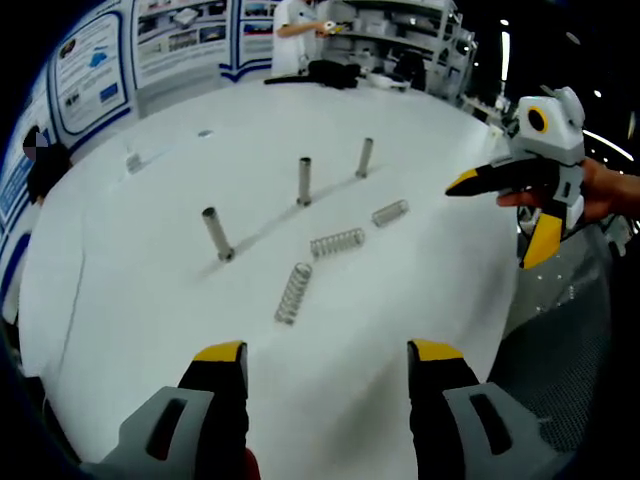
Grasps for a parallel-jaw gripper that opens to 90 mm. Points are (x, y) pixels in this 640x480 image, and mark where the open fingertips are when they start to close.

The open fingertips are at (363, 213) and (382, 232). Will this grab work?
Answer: No

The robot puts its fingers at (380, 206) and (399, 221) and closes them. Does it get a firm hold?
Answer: Yes

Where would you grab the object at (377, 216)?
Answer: [[382, 205], [400, 221]]

